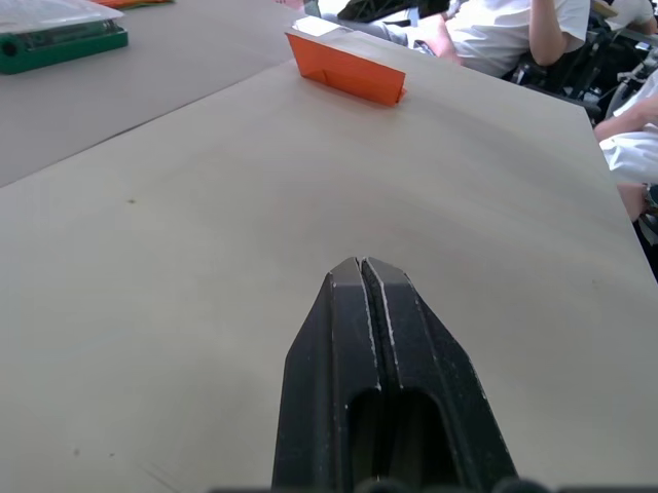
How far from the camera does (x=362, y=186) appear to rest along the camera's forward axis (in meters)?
0.28

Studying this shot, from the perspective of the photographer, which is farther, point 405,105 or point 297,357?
point 405,105

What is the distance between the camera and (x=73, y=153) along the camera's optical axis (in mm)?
230

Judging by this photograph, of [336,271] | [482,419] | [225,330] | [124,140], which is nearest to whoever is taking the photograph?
[482,419]

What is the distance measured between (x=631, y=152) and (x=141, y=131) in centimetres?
109.5

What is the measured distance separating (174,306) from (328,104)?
0.27m

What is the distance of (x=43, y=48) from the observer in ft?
0.92

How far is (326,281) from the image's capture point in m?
0.08

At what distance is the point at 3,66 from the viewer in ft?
0.85

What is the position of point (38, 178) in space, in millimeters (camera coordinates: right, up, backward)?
(-150, 35, -205)

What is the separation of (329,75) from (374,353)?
1.231 feet

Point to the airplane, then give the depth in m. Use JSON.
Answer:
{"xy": [345, 71], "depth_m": 0.382}

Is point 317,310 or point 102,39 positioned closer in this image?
point 317,310

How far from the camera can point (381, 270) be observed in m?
0.08

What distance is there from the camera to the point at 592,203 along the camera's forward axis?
36.4 centimetres

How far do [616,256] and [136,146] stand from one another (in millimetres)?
346

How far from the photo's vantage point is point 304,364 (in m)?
0.06

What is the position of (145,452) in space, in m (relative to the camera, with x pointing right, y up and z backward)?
(-0.056, -0.063, -0.121)
